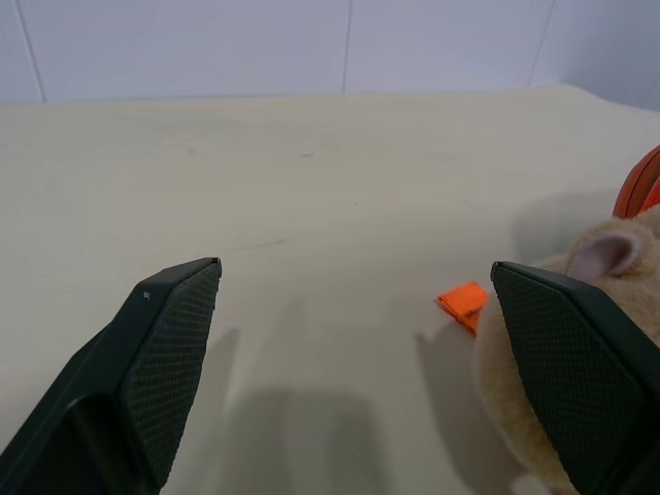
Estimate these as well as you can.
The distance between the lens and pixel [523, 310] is 9.0cm.
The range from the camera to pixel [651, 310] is 10.0cm.
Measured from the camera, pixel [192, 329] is 8.5cm away.
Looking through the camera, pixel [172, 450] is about 7.4cm away.
